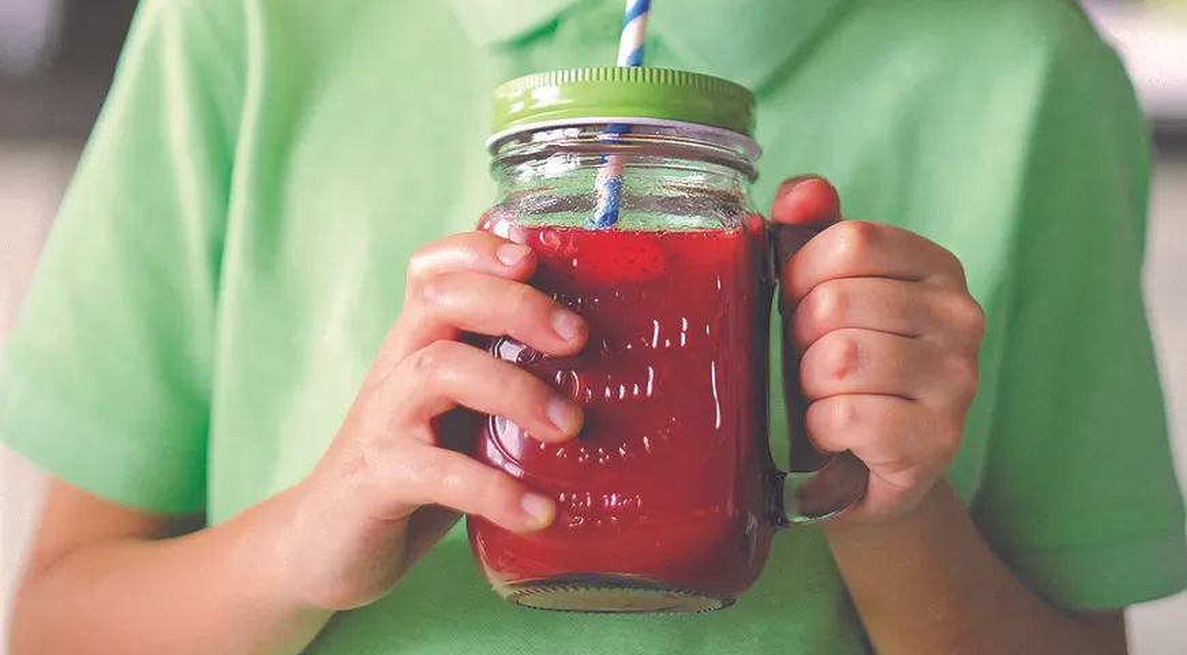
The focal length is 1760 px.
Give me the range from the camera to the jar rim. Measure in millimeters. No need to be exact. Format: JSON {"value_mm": 442}
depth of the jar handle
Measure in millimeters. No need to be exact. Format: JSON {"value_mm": 489}
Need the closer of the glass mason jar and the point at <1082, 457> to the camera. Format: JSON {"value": "glass mason jar"}
